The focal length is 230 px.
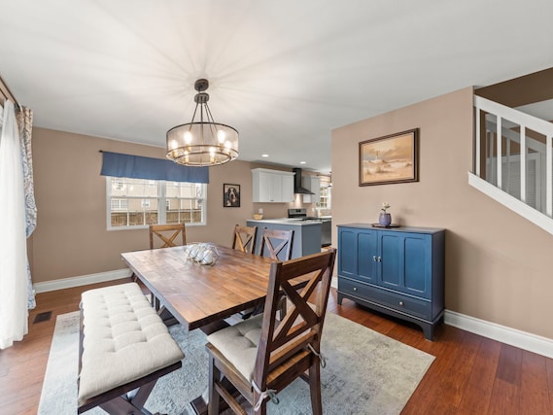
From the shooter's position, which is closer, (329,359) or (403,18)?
(403,18)

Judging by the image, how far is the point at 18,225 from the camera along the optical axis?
210 cm

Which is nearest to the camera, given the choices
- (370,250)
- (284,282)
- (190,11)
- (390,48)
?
(284,282)

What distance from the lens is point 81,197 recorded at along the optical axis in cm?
364

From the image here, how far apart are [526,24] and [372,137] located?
1.64 metres

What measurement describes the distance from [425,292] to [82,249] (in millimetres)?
4697

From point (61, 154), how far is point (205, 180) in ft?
7.38

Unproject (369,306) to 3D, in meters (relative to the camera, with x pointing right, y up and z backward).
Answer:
(1.05, -1.12, -2.64)

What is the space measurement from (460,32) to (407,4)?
0.54m

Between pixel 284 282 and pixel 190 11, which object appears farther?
pixel 190 11

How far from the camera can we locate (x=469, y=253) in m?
2.39

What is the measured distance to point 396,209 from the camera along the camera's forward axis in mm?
2910

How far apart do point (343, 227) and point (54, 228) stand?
4.15 meters

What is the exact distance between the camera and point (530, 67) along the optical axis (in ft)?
6.50

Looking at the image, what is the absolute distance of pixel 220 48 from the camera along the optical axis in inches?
66.8

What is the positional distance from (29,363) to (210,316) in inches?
76.0

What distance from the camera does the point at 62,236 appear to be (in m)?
3.50

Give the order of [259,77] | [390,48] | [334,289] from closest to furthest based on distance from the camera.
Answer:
1. [390,48]
2. [259,77]
3. [334,289]

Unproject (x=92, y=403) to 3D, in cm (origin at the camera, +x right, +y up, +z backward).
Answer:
(-76, -82, -97)

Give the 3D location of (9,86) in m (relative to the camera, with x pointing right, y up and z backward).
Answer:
(-2.53, 1.15, -2.19)

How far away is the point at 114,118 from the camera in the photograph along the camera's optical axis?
301 centimetres

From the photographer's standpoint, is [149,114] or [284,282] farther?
[149,114]

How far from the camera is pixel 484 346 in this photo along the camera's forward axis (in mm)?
2108
